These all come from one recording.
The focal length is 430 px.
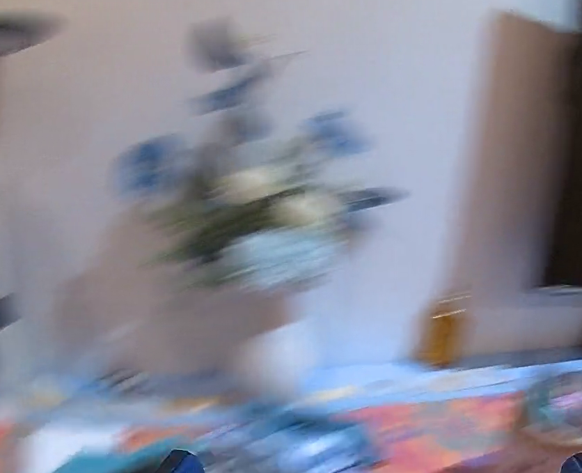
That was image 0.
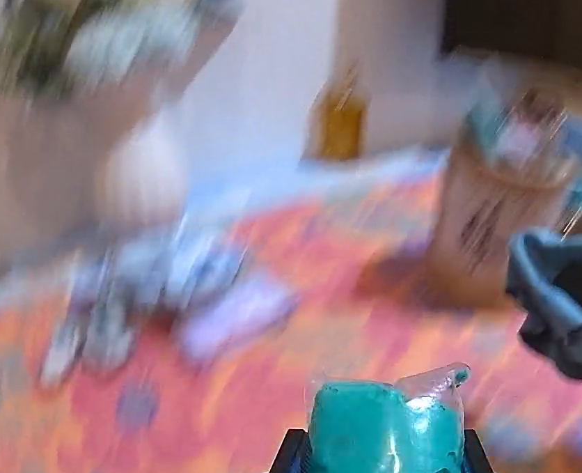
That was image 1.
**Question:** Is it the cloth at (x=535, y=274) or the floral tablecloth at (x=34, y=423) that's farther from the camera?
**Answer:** floral tablecloth

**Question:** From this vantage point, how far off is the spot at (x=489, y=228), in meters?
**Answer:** 0.26

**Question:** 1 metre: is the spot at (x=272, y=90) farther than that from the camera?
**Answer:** No

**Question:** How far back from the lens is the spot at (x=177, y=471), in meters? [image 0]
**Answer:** 0.09

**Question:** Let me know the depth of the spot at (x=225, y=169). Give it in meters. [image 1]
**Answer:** 0.53

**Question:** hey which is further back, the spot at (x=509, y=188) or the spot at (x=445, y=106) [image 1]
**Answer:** spot at (x=445, y=106)

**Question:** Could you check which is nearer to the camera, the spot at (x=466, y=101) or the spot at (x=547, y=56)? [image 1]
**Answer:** spot at (x=547, y=56)

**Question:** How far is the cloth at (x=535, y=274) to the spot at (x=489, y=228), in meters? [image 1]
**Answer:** 0.11

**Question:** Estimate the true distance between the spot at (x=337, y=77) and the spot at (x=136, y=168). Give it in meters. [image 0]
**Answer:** 0.26

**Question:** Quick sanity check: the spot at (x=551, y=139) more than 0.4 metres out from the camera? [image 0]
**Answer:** Yes

